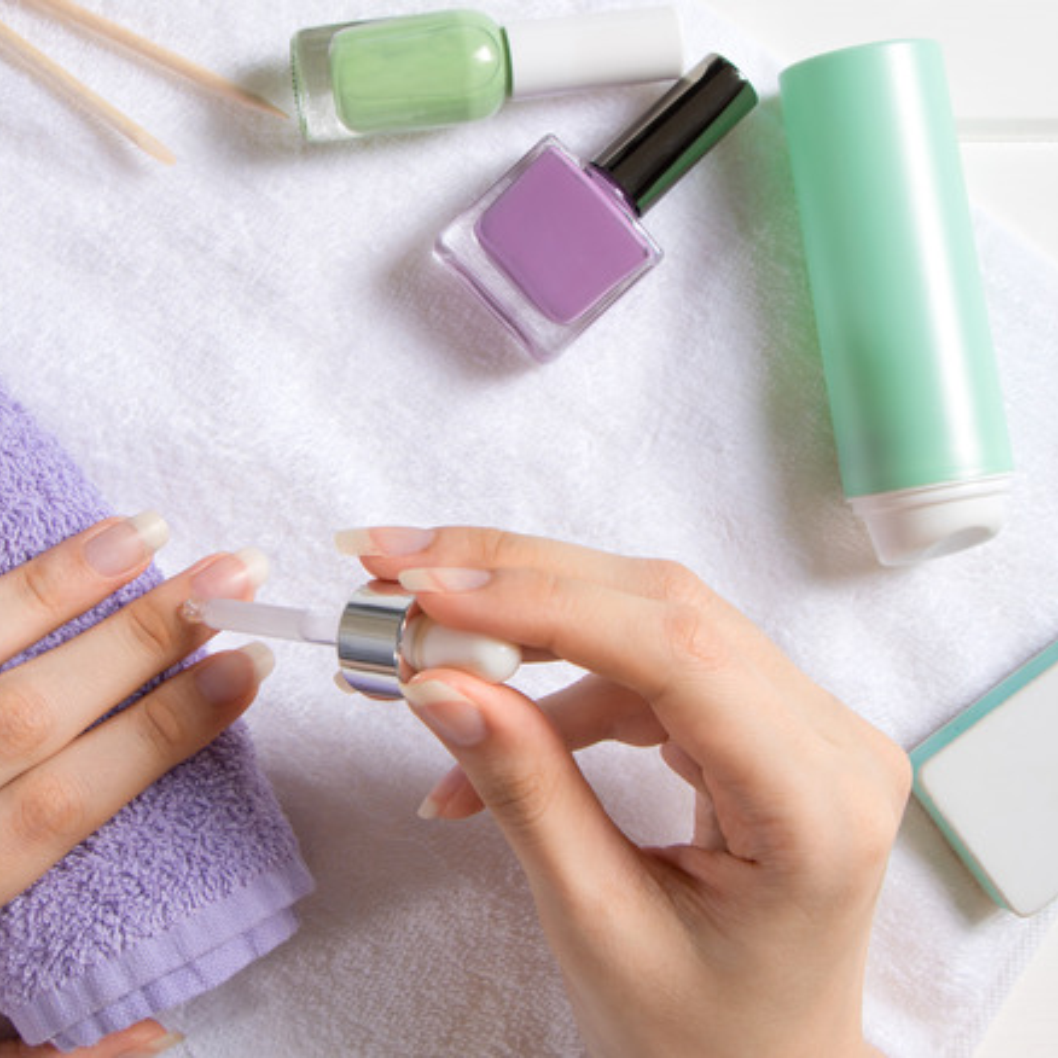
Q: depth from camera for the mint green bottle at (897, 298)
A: 405 mm
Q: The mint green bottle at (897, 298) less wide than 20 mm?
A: nope
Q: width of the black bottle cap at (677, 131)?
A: 15 mm
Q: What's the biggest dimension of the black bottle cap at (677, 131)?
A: 36 mm
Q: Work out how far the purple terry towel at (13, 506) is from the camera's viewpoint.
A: 391 mm
